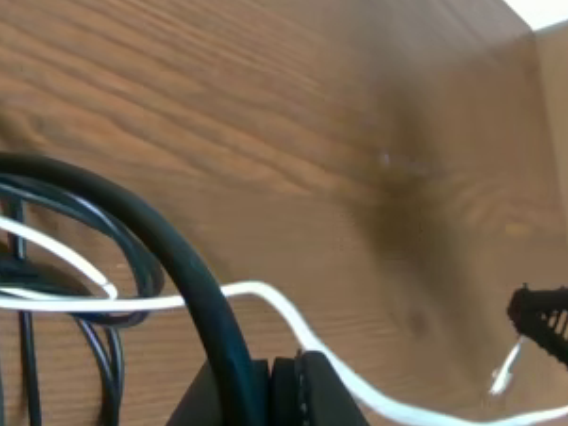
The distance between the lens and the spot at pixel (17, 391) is 25 centimeters.
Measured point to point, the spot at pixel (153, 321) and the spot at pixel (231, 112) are 14 centimeters apart.
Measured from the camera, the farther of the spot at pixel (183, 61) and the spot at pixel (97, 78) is the spot at pixel (183, 61).
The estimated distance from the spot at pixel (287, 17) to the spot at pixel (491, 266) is 37 centimeters.
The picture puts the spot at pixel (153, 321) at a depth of 30 centimeters.
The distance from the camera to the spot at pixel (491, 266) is 66 centimeters.
